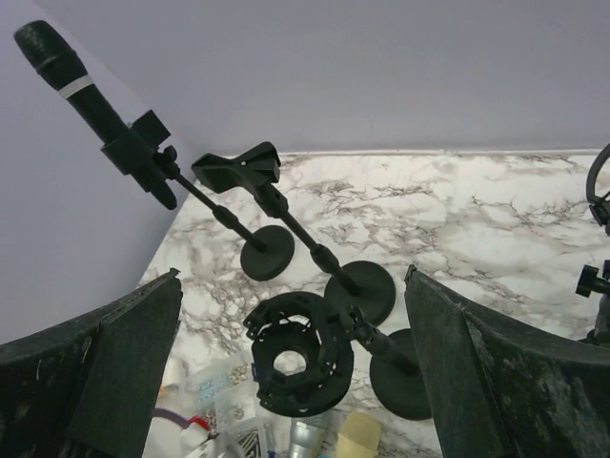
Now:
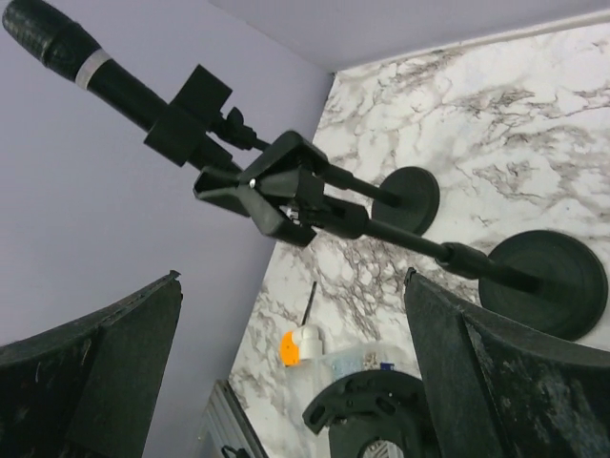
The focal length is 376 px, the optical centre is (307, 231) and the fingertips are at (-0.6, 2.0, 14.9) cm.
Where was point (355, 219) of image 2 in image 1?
[283, 206]
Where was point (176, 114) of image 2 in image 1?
[134, 137]
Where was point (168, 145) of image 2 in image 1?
[122, 157]
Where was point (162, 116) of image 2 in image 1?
[123, 135]
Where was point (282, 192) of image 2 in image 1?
[264, 168]
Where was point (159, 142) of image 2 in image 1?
[115, 153]
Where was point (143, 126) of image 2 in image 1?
[104, 138]
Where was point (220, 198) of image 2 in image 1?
[215, 171]
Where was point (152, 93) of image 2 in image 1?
[118, 118]
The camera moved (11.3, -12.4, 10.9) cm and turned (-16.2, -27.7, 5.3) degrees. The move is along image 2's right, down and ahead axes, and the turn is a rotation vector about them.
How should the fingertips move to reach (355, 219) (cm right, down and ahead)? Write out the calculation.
Match in image 1: (283, 206)
Lens distortion: small
Corrected for the turn = (283, 206) rotated by (16.2, 27.7, -5.3) degrees = (472, 77)
Disparity in y = 77 - 219 = -142 px
Pixels from centre = 77 - 231 = -154 px
Depth = (focal length * move down - pixels from centre * move ahead) / disparity = (376 * (-12.4) - (-154) * 10.9) / (-142) = (-4662.4 - (-1678.6)) / (-142) = -2983.8 / (-142) = 21.0 cm
Right of the camera = (x - centre x) * depth / focal length = (355 - 307) * 21.0 / 376 = 2.7 cm
Down from the camera = (y - centre y) * depth / focal length = (219 - 231) * 21.0 / 376 = -0.7 cm
Offset = (right, down, depth) - fingertips = (2.7, -0.7, 21.0) - (-0.6, 2.0, 14.9) = (3.3, -2.7, 6.1) cm
Between the fingers? no
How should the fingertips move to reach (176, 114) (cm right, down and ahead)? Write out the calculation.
Match in image 1: (134, 137)
Lens distortion: small
Corrected for the turn = (134, 137) rotated by (16.2, 27.7, -5.3) degrees = (307, 36)
Disparity in x = 307 - 176 = 131 px
Pixels from centre = 307 - 307 = 0 px
Depth = (focal length * move right - pixels from centre * move ahead) / disparity = (376 * 11.3 - 0 * 10.9) / 131 = (4248.8 - 0) / 131 = 4248.8 / 131 = 32.4 cm
Right of the camera = (x - centre x) * depth / focal length = (176 - 307) * 32.4 / 376 = -11.3 cm
Down from the camera = (y - centre y) * depth / focal length = (114 - 231) * 32.4 / 376 = -10.1 cm
Offset = (right, down, depth) - fingertips = (-11.3, -10.1, 32.4) - (-0.6, 2.0, 14.9) = (-10.7, -12.1, 17.5) cm
Between the fingers? no
